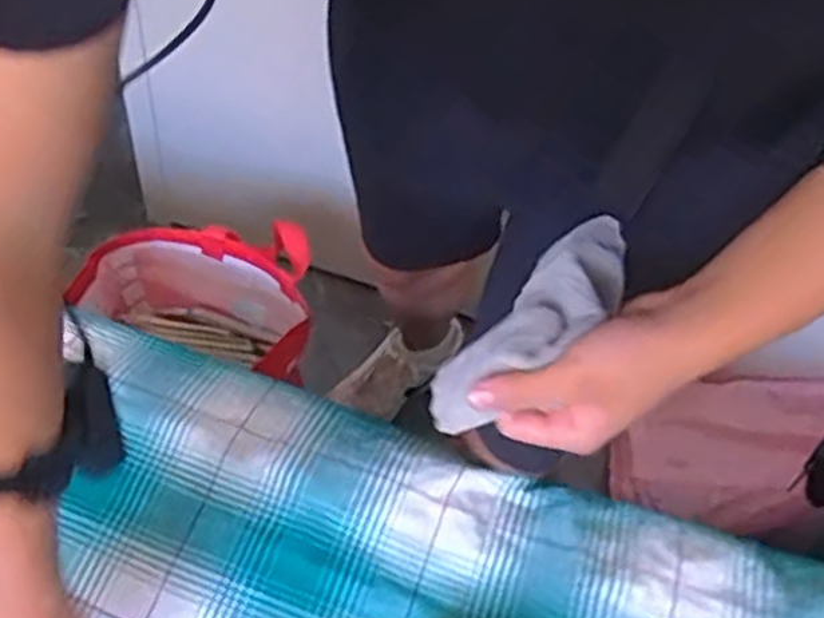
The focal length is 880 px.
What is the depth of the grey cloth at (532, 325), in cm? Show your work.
Edge pixels: (431, 416), (624, 240)
Real span ≈ 15.0 cm
Span in pixels = √((624 − 431)² + (416 − 240)²) = 261 px
Depth = focal length × real span ÷ span in pixels = 880 × 15.0 ÷ 261 = 50.6 cm
